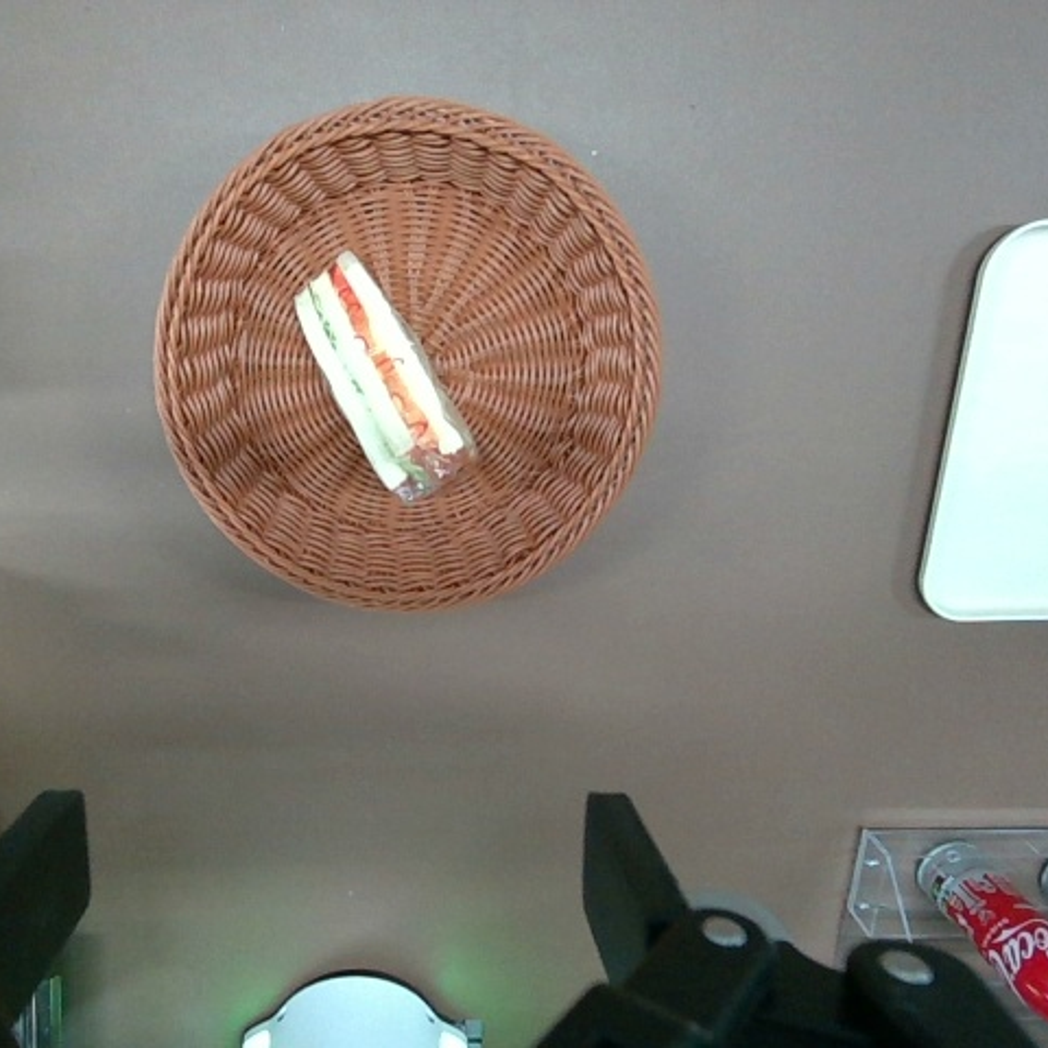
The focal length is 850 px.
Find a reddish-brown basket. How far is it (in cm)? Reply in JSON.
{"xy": [577, 217], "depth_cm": 47.1}
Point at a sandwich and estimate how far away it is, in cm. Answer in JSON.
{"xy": [378, 374], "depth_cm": 45.1}
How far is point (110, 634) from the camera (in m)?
0.600
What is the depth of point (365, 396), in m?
0.450
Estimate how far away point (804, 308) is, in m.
0.535
